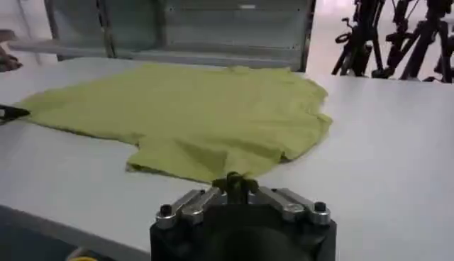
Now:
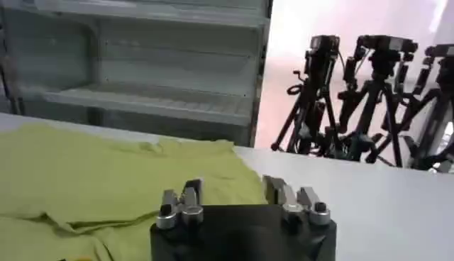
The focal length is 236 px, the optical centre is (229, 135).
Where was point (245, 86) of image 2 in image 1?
[294, 37]
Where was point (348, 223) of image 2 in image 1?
[372, 101]
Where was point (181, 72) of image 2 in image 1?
[236, 30]
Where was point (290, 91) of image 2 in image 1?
[338, 39]
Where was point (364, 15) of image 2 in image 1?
out of view
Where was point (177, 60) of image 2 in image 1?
[232, 19]
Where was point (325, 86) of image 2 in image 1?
[373, 30]
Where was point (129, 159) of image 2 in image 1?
[219, 77]
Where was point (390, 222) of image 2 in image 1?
[404, 102]
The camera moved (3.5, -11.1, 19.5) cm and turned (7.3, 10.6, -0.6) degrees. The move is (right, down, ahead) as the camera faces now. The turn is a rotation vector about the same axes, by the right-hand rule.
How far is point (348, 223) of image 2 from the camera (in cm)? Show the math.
In image 1: (372, 101)
Lens distortion: small
Without the rotation = (372, 101) rotated by (-7.3, -10.6, 0.6) degrees = (317, 134)
Parallax in y = 134 - 223 = -89 px
Pixels from centre = 134 - 135 = -1 px
Depth = (focal length × move down - pixels from centre × move ahead) / parallax = (236 × (-11.1) - (-1) × 19.5) / (-89) = (-2619.6 - (-19.5)) / (-89) = -2600.1 / (-89) = 29.2 cm
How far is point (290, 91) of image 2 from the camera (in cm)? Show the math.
In image 1: (338, 39)
Lens distortion: small
Without the rotation = (338, 39) rotated by (-7.3, -10.6, 0.6) degrees = (286, 78)
Parallax in y = 78 - 91 = -13 px
Pixels from centre = 78 - 135 = -57 px
Depth = (focal length × move down - pixels from centre × move ahead) / parallax = (236 × (-11.1) - (-57) × 19.5) / (-13) = (-2619.6 - (-1111.5)) / (-13) = -1508.1 / (-13) = 116.0 cm
